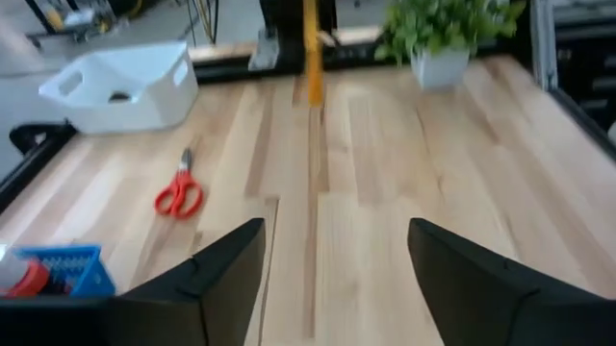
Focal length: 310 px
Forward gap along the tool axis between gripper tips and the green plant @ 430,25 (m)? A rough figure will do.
0.33 m
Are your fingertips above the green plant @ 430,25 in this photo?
no
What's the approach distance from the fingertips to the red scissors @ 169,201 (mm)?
240 mm
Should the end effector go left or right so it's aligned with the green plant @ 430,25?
right
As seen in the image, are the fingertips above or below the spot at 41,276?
above
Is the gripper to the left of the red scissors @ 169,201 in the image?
no
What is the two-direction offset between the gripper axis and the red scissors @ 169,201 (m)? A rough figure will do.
left 0.18 m, down 0.10 m
